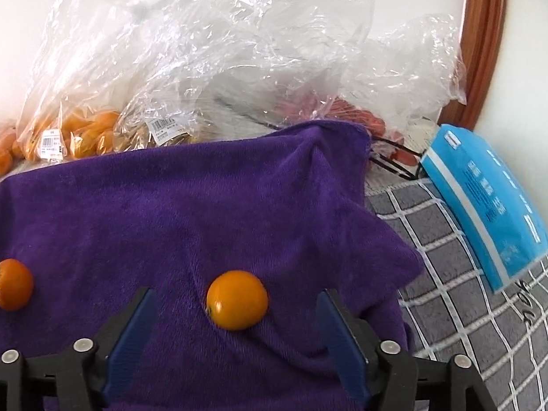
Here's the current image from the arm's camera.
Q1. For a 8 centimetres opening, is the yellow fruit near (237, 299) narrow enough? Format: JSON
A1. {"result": true}

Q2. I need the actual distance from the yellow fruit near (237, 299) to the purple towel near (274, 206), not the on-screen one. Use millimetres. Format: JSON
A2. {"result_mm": 98}

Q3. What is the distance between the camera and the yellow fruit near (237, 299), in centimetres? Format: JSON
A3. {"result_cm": 14.0}

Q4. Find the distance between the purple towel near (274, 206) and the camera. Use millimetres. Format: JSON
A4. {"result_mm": 216}

